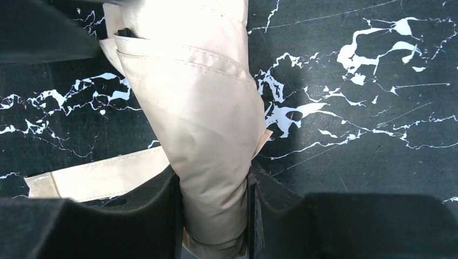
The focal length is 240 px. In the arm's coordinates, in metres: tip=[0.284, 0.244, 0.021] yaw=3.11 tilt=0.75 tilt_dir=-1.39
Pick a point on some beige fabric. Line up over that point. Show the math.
Beige fabric: pixel (105, 178)
Going straight down, the gripper lands at: (220, 155)
Error right in the picture ≈ -0.093 m
Error up in the picture ≈ -0.023 m
Picture right, in the arm's axes = (cos(yaw), sin(yaw)) = (cos(3.11), sin(3.11)) = (-1.000, 0.032)
Picture up, in the arm's axes = (-sin(yaw), cos(yaw)) = (-0.032, -1.000)
Move = error right × picture right + error up × picture up = -0.093 × (-1.000, 0.032) + (-0.023) × (-0.032, -1.000) = (0.094, 0.020) m
Target = tip + move = (0.284, 0.244) + (0.094, 0.020) = (0.378, 0.264) m
Distance to move = √(0.094² + 0.020²) = 0.096 m
Lined up before moving (within 0.02 m)? 0.096 ≥ 0.02, so no
